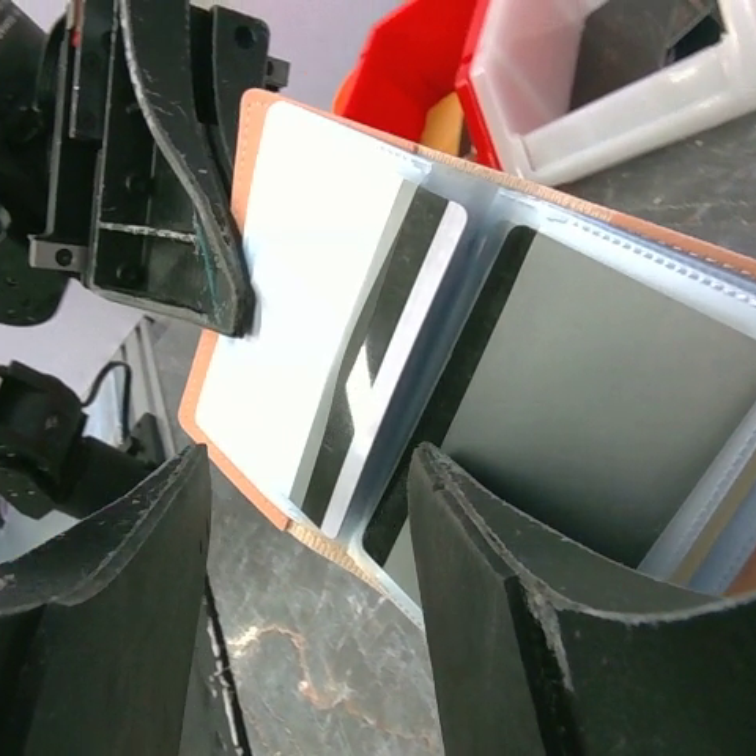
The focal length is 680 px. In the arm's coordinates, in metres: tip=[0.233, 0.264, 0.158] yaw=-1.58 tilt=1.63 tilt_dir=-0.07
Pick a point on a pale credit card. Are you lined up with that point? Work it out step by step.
Pale credit card: pixel (314, 339)
Spot straight below the gripper: (343, 478)
Offset right in the image ≈ 0.008 m (measured parallel to the ground, though from here the point appears left of the landing spot)
Offset up in the image ≈ 0.027 m
Image right, in the arm's axes = (cos(yaw), sin(yaw)) = (cos(-1.58), sin(-1.58)) = (-0.009, -1.000)
Image up, in the arm's axes = (-sin(yaw), cos(yaw)) = (1.000, -0.009)
Move = offset right · image right + offset up · image up = 0.008 · (-0.009, -1.000) + 0.027 · (1.000, -0.009) = (0.027, -0.008) m
New position = tip + move = (0.233, 0.264) + (0.027, -0.008) = (0.260, 0.256) m
Distance to move = √(0.027² + (-0.008)²) = 0.028 m
Lined up (within 0.02 m)? 0.028 ≥ 0.02, so no
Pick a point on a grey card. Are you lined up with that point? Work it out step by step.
Grey card: pixel (622, 394)
Spot straight below the gripper: (343, 478)
Offset right in the image ≈ 0.063 m
Offset up in the image ≈ -0.014 m (measured parallel to the ground, though from here the point appears above the landing spot)
Image right, in the arm's axes = (cos(yaw), sin(yaw)) = (cos(-1.58), sin(-1.58)) = (-0.009, -1.000)
Image up, in the arm's axes = (-sin(yaw), cos(yaw)) = (1.000, -0.009)
Move = offset right · image right + offset up · image up = 0.063 · (-0.009, -1.000) + (-0.014) · (1.000, -0.009) = (-0.015, -0.063) m
New position = tip + move = (0.233, 0.264) + (-0.015, -0.063) = (0.218, 0.201) m
Distance to move = √((-0.015)² + (-0.063)²) = 0.065 m
Lined up (within 0.02 m)? 0.065 ≥ 0.02, so no
